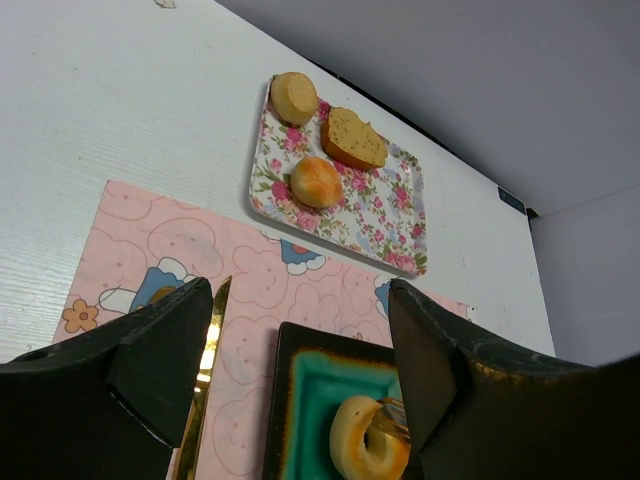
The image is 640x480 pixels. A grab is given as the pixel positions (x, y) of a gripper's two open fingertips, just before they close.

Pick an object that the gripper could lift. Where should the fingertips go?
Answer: [[289, 158], [330, 216]]

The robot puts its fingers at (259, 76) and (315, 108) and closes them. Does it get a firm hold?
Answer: Yes

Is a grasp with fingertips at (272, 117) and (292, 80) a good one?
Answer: Yes

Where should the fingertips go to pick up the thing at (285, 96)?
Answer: [[259, 85], [314, 123]]

